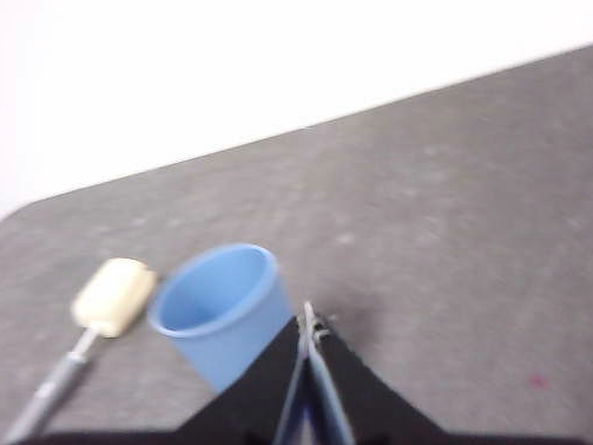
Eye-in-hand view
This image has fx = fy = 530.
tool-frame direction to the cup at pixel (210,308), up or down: down
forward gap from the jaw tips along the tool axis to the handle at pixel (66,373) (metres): 0.28
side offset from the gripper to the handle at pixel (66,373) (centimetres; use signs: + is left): +21
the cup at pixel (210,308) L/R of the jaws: left
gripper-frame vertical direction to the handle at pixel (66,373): down
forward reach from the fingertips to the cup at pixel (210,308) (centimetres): 21
